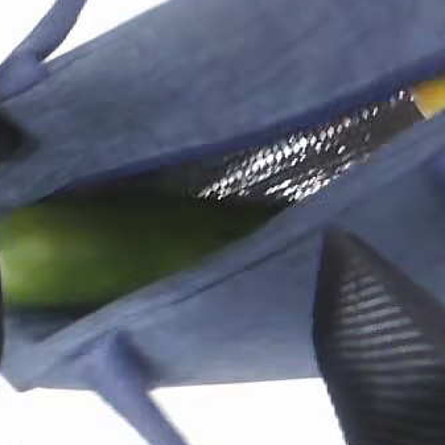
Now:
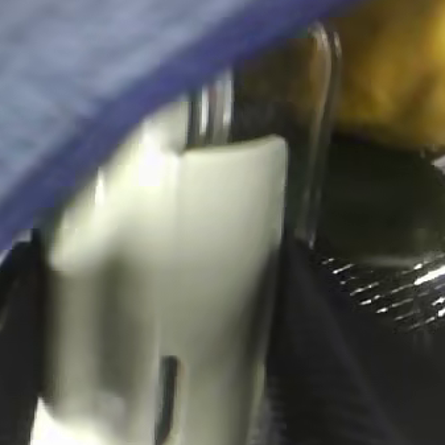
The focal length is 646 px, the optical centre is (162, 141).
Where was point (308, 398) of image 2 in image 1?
on the gripper
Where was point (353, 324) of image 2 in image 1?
on the gripper
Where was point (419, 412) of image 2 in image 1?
on the gripper
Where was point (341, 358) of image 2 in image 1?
on the gripper
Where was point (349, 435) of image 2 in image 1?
on the gripper
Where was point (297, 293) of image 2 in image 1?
on the gripper
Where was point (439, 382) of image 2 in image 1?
on the gripper
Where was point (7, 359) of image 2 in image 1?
on the gripper
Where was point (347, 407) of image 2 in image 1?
on the gripper
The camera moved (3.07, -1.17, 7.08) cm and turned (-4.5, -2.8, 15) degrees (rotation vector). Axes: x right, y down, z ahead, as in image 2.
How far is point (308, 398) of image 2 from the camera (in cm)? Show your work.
Same point in image 1: it moves with the camera, so can't triangulate
Estimated depth ≈ 9.5 cm
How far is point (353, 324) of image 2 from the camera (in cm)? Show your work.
Same point in image 1: it moves with the camera, so can't triangulate
Estimated depth ≈ 8.6 cm
